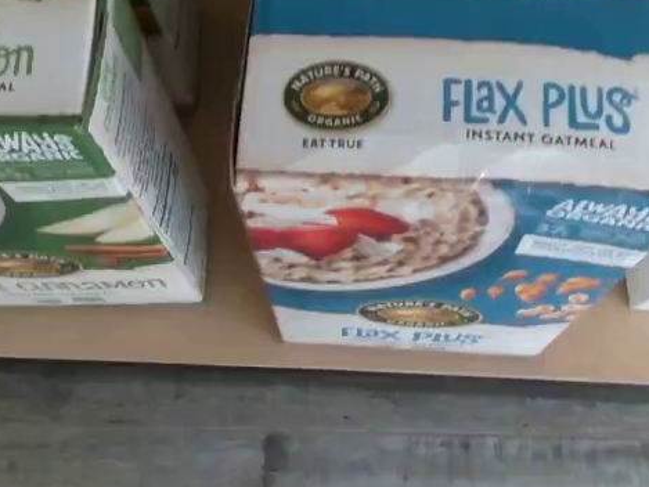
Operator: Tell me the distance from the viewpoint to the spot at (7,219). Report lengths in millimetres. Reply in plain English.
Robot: The distance between the lens and the spot at (7,219) is 294 mm.
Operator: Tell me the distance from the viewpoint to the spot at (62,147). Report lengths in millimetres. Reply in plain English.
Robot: The distance between the lens and the spot at (62,147) is 242 mm.
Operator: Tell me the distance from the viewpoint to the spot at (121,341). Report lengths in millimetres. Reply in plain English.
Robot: The distance between the lens and the spot at (121,341) is 423 mm.
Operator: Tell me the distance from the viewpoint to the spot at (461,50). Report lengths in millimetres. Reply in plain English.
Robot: The distance between the lens and the spot at (461,50) is 235 mm.
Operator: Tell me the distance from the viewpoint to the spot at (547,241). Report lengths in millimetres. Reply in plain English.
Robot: The distance between the lens and the spot at (547,241) is 258 mm.
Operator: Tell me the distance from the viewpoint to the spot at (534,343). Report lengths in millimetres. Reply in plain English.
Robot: The distance between the lens and the spot at (534,343) is 377 mm.
